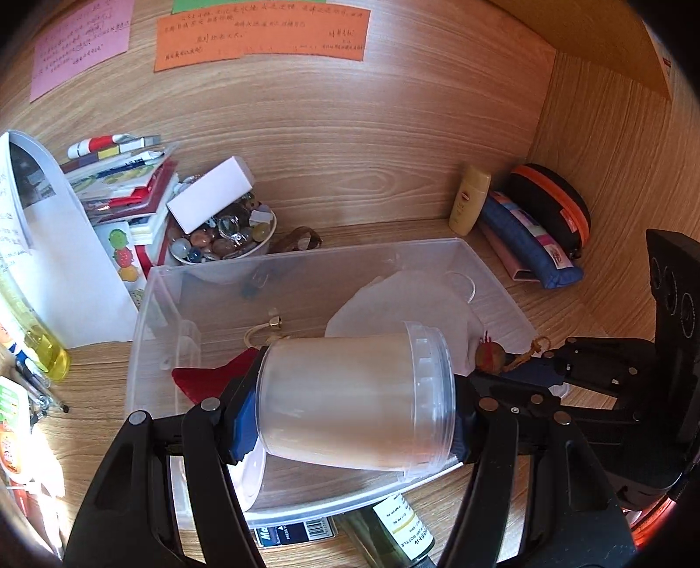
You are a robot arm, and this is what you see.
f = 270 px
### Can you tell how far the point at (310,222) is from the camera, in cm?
Looks like 32.7 cm.

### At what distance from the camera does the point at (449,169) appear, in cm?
I'd estimate 33.9 cm.

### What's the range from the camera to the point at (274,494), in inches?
I'd estimate 5.1 in.

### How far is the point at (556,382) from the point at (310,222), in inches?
That's roughly 11.9 in.

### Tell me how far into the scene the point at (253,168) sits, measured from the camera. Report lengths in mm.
I'd estimate 255 mm.

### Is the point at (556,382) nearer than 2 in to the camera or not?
no

